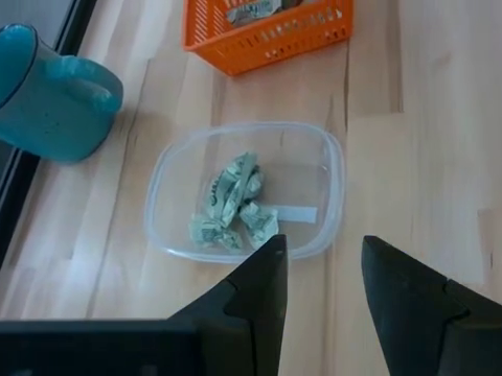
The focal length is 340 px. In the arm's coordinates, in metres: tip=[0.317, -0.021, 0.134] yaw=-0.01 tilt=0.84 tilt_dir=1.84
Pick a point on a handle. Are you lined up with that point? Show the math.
Handle: at (69, 68)
Spot straight below the gripper: (368, 303)
Gap right in the image ≈ -0.235 m
Gap up in the image ≈ 0.198 m
Image right, in the arm's axes = (cos(yaw), sin(yaw)) = (cos(-0.01), sin(-0.01)) = (1.000, -0.010)
Image up, in the arm's axes = (-sin(yaw), cos(yaw)) = (0.010, 1.000)
Move = gap right × image right + gap up × image up = -0.235 × (1.000, -0.010) + 0.198 × (0.010, 1.000) = (-0.233, 0.200) m
Goal = tip + move = (0.317, -0.021) + (-0.233, 0.200) = (0.084, 0.179) m
Distance to move = √((-0.233)² + 0.200²) = 0.307 m
Lined up (within 0.02 m)? 0.307 ≥ 0.02, so no
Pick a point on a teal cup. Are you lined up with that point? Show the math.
Teal cup: at (39, 98)
Spot straight below the gripper: (368, 303)
Gap right in the image ≈ -0.261 m
Gap up in the image ≈ 0.170 m
Image right, in the arm's axes = (cos(yaw), sin(yaw)) = (cos(-0.01), sin(-0.01)) = (1.000, -0.010)
Image up, in the arm's axes = (-sin(yaw), cos(yaw)) = (0.010, 1.000)
Move = gap right × image right + gap up × image up = -0.261 × (1.000, -0.010) + 0.170 × (0.010, 1.000) = (-0.259, 0.173) m
Goal = tip + move = (0.317, -0.021) + (-0.259, 0.173) = (0.058, 0.152) m
Distance to move = √((-0.259)² + 0.173²) = 0.311 m
Lined up (within 0.02 m)? 0.311 ≥ 0.02, so no
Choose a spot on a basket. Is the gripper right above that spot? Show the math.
Basket: at (309, 26)
Spot straight below the gripper: (368, 303)
Gap right in the image ≈ -0.024 m
Gap up in the image ≈ 0.215 m
Image right, in the arm's axes = (cos(yaw), sin(yaw)) = (cos(-0.01), sin(-0.01)) = (1.000, -0.010)
Image up, in the arm's axes = (-sin(yaw), cos(yaw)) = (0.010, 1.000)
Move = gap right × image right + gap up × image up = -0.024 × (1.000, -0.010) + 0.215 × (0.010, 1.000) = (-0.022, 0.215) m
Goal = tip + move = (0.317, -0.021) + (-0.022, 0.215) = (0.295, 0.194) m
Distance to move = √((-0.022)² + 0.215²) = 0.216 m
Lined up (within 0.02 m)? 0.216 ≥ 0.02, so no
